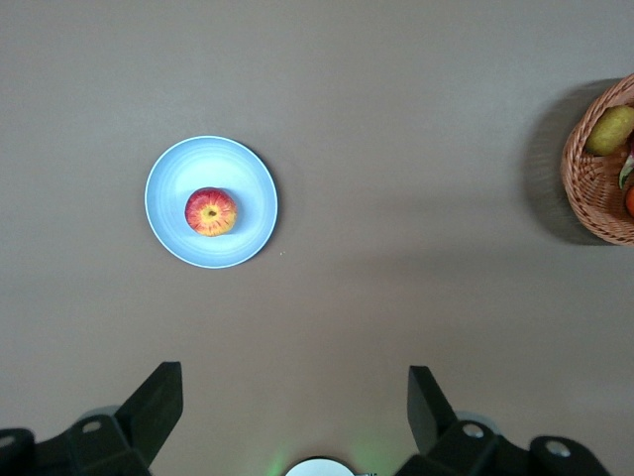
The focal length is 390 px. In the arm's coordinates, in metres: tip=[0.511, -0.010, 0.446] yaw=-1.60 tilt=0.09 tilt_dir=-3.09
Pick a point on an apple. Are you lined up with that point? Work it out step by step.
Apple: pixel (210, 210)
Where the gripper would land: (311, 231)
Offset right in the picture ≈ -0.139 m
Offset up in the picture ≈ 0.041 m
Picture right, in the arm's axes = (cos(yaw), sin(yaw)) = (cos(-1.60), sin(-1.60)) = (-0.029, -1.000)
Picture up, in the arm's axes = (-sin(yaw), cos(yaw)) = (1.000, -0.029)
Move = offset right × picture right + offset up × picture up = -0.139 × (-0.029, -1.000) + 0.041 × (1.000, -0.029) = (0.045, 0.138) m
Goal = tip + move = (0.511, -0.010) + (0.045, 0.138) = (0.556, 0.128) m
Distance to move = √(0.045² + 0.138²) = 0.145 m
Lined up (within 0.02 m)? 0.145 ≥ 0.02, so no
